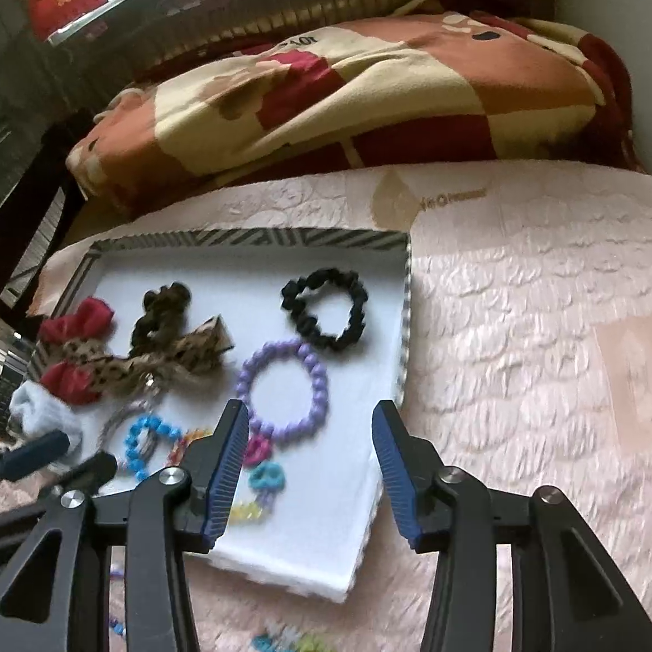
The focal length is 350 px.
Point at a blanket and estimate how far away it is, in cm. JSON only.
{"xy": [411, 86], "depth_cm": 22.1}
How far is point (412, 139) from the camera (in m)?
0.271
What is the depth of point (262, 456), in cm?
19.9
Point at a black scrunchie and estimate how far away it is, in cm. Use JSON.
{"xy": [346, 280], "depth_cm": 23.5}
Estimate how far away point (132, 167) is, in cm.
29.0
